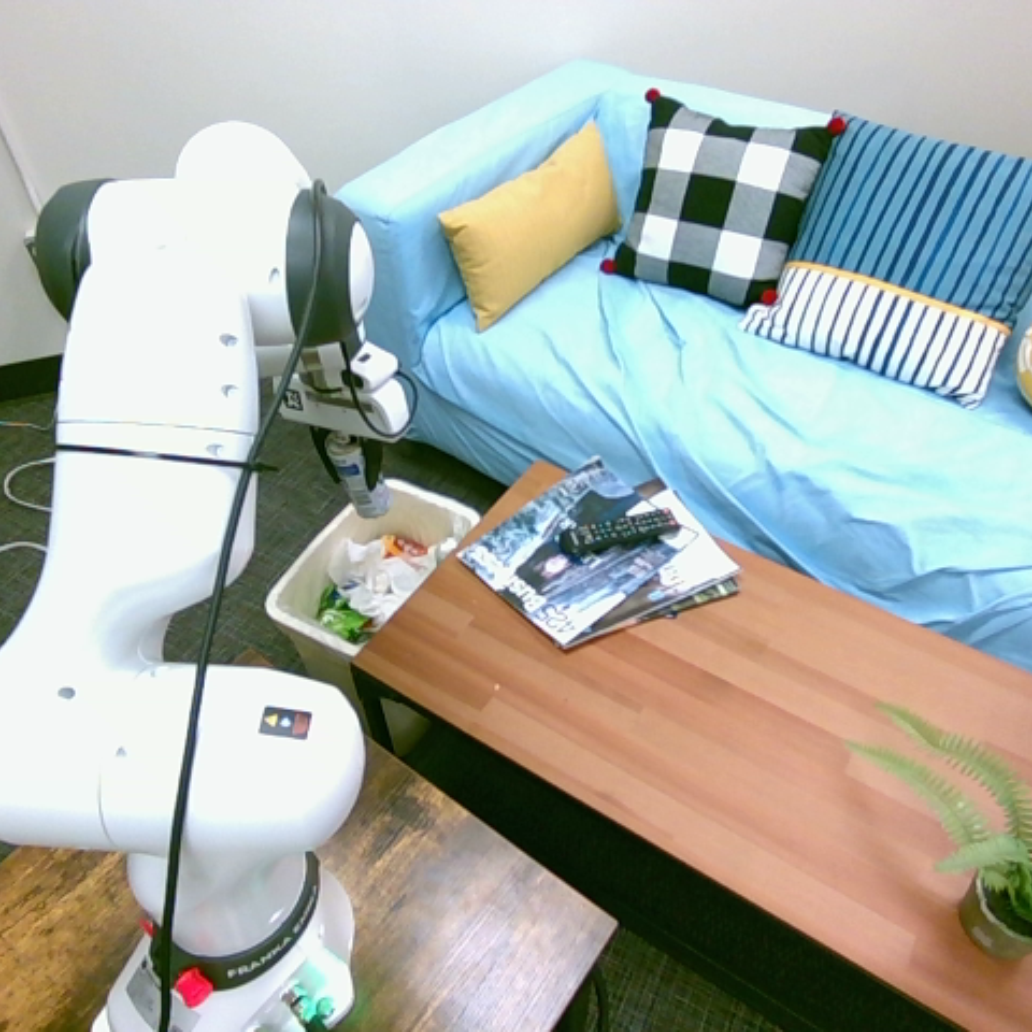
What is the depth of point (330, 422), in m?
1.129
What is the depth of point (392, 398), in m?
1.073
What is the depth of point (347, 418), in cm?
110.9
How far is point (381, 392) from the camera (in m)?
1.062
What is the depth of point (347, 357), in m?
0.956
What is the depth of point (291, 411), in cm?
115.3
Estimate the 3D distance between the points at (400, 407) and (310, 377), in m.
0.119
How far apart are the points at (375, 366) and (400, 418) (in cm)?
7.6
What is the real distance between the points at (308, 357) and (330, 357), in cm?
2.4
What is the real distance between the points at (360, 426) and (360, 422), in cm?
0.7
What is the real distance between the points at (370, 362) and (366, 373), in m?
0.024
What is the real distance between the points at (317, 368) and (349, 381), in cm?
9.0
